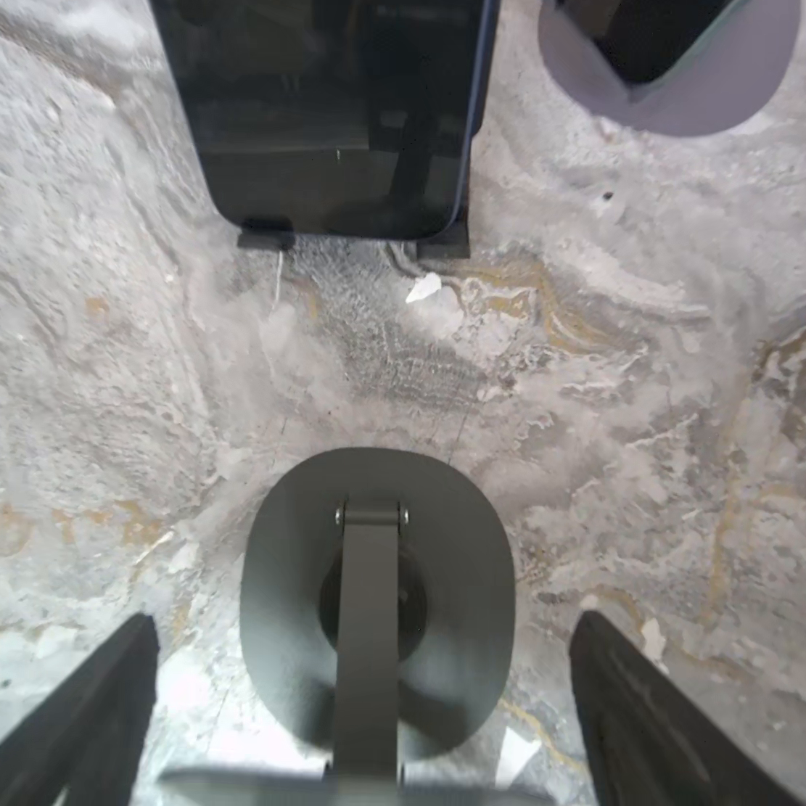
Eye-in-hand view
Operator: What's the approach-axis offset to the blue-edged phone at <333, 79> from the fingertips? Report lengths in inches.
Robot: 2.5 inches
Operator: What's the approach-axis offset to the empty phone stand at <379, 598> from the fingertips? Report lengths in inches.
Robot: 1.1 inches
Operator: how to center the jaws on the blue-edged phone at <333, 79>? left or right, up or down, how much
Report lengths in inches.
Robot: left: 0.2 inches, up: 3.6 inches
Operator: Which way, and how far, should the hand shift sideways to be centered on the empty phone stand at <379, 598>? Report lengths in inches.
Robot: right: 0.2 inches
